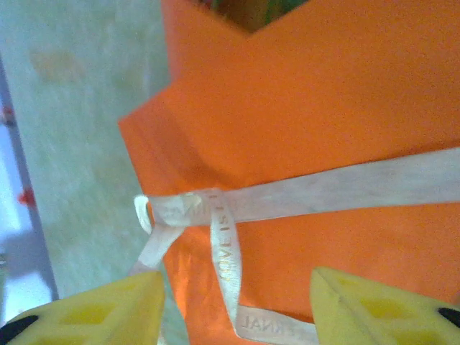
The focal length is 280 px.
Q1. Is the limp cream ribbon still farther away than 2.5 centimeters along the line the tool tip is pointing?
A1. Yes.

Q2. Give me the in-plane correction for aiming the gripper at the limp cream ribbon. Report lengths in centimetres.
A2. 9.6 centimeters to the right, then 1.1 centimeters up.

